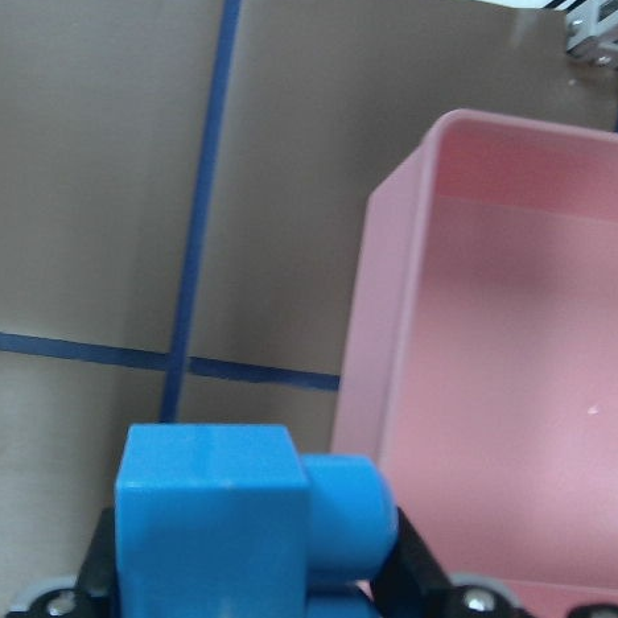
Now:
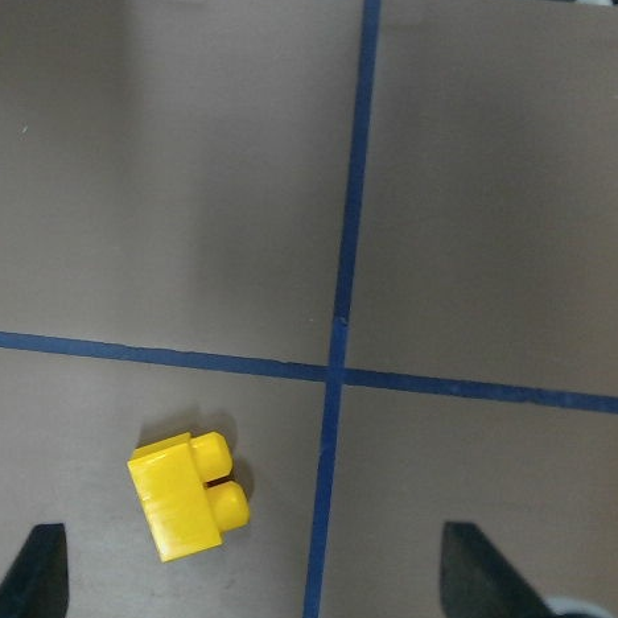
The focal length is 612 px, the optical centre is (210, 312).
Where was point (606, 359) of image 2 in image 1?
[51, 300]
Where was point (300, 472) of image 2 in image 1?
out of view
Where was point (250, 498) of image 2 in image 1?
out of view
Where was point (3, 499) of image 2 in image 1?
out of view
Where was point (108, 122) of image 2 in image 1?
out of view
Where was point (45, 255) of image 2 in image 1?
out of view
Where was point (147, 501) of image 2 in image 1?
out of view
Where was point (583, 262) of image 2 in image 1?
[27, 196]
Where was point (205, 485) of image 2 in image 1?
out of view
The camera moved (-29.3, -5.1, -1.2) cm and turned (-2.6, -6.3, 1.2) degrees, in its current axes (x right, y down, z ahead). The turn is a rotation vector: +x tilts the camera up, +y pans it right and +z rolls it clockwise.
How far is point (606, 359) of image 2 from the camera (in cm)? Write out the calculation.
Same point in image 1: (51, 300)
Lens distortion: small
Corrected for the turn = (51, 300) rotated by (2.6, 6.3, -1.2) degrees = (120, 275)
Parallax in x = 120 - 606 = -486 px
Pixels from centre = 120 - 210 = -90 px
Depth = (focal length * move right - pixels from centre * move ahead) / parallax = (612 * (-29.3) - (-90) * (-1.2)) / (-486) = (-17931.6 - 108) / (-486) = -18039.6 / (-486) = 37.1 cm
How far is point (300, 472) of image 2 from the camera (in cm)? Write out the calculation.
Same point in image 1: out of view, so can't triangulate
Estimated depth: about 38.1 cm
